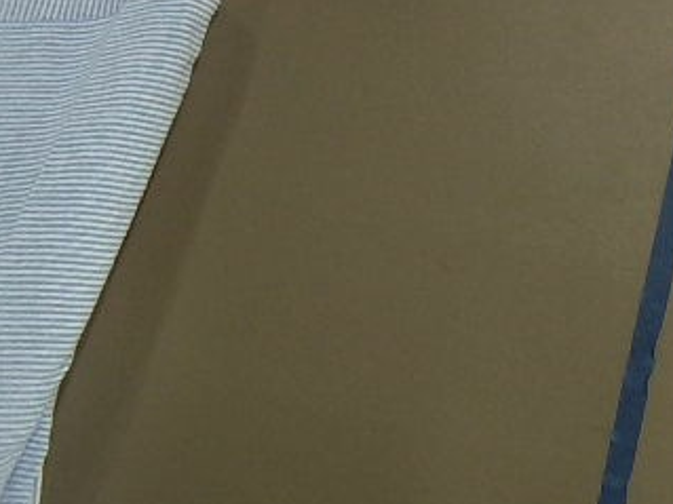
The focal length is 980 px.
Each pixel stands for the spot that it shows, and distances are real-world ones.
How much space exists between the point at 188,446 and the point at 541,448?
13.0 cm

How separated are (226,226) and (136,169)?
0.130ft

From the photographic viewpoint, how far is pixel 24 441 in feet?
1.171

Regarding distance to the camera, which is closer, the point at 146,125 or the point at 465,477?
the point at 465,477

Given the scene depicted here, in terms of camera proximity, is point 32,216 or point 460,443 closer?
point 460,443

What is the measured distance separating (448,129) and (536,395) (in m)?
0.109

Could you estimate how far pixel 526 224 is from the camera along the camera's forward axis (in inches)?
14.59

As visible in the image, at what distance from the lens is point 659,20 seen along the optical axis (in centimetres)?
38.6

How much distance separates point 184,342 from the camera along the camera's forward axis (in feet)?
1.219

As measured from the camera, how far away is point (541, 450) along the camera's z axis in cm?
35.0

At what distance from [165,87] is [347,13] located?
0.259 ft

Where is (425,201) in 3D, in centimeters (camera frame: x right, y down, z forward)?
(3.4, -1.9, 37.6)

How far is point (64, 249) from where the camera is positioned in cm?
37.1

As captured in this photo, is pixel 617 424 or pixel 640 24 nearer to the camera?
pixel 617 424

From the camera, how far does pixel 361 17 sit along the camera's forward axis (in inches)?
15.62

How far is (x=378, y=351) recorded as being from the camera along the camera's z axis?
36.4 centimetres

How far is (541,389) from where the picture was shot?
0.355 m

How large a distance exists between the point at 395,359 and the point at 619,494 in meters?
0.095

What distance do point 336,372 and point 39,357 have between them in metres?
0.109

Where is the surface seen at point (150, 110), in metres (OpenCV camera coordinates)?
(-0.070, -0.053, 0.377)

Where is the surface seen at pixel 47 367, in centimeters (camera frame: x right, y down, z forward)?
(-10.5, 4.3, 36.3)
